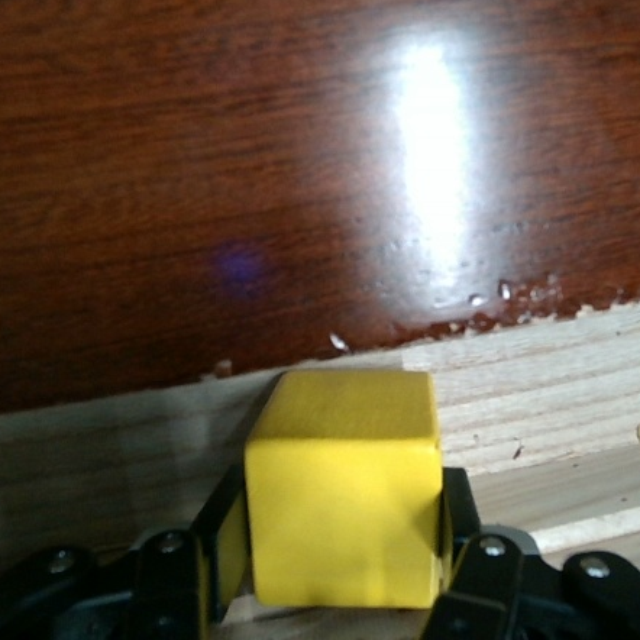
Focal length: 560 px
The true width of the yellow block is 48 mm.
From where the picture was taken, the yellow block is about 137 mm away.
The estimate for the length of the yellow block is 67 mm.
